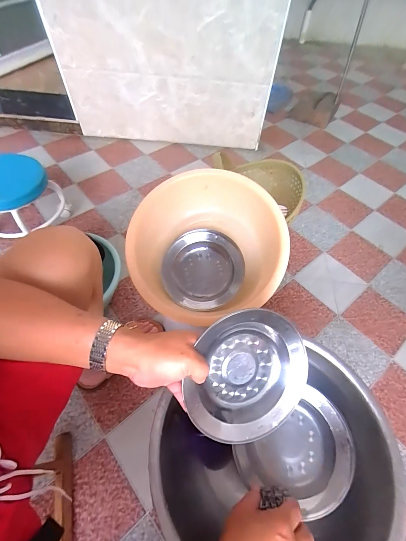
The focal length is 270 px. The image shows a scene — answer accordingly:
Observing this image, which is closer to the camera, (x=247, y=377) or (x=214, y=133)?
(x=247, y=377)

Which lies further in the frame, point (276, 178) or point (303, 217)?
point (303, 217)

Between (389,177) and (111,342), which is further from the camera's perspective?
(389,177)

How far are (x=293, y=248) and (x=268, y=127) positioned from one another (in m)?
0.816

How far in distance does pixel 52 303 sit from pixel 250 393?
310mm

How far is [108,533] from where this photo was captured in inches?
22.84

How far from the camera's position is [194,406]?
1.225 ft

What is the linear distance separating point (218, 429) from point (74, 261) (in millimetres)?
323

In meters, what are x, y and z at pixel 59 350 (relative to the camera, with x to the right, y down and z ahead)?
(-0.173, 0.096, 0.328)

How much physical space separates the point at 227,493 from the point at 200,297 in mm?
358

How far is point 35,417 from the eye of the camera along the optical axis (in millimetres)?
405

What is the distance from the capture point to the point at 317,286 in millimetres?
945

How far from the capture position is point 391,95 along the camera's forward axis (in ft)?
5.478

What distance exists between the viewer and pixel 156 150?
1.412 metres

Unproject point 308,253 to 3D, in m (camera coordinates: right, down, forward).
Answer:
(0.398, -0.064, 1.024)

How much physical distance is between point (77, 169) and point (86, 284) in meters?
1.111

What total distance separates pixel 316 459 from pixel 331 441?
0.039m

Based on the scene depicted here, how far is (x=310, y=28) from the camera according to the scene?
5.747 feet

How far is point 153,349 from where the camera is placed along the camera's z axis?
0.327m

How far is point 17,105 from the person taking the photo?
1.480m

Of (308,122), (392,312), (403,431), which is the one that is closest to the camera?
(403,431)

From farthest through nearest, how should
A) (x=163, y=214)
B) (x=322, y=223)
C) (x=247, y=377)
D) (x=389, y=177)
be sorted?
(x=389, y=177) → (x=322, y=223) → (x=163, y=214) → (x=247, y=377)

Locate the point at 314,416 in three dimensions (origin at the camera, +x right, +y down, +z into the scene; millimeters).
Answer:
(197, 258, 478)
